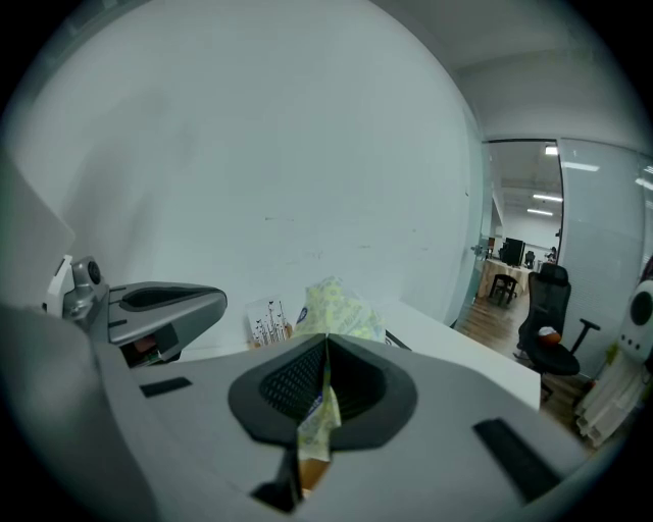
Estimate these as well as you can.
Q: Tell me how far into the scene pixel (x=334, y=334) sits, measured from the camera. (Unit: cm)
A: The camera is 9.9 cm from pixel (x=334, y=334).
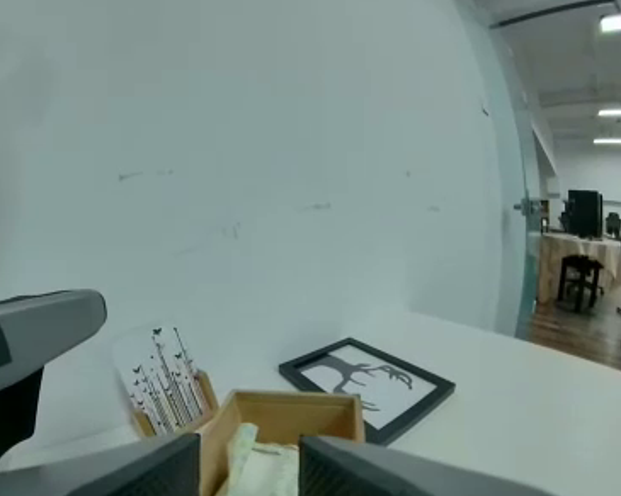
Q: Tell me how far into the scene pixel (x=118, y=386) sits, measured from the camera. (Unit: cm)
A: The camera is 22.2 cm from pixel (x=118, y=386).
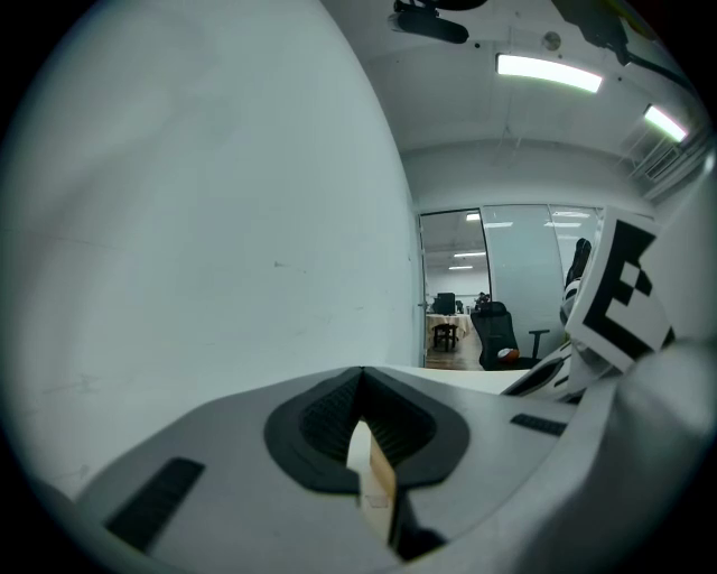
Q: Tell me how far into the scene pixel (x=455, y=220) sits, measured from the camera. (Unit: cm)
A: The camera is 208.3 cm from pixel (x=455, y=220).
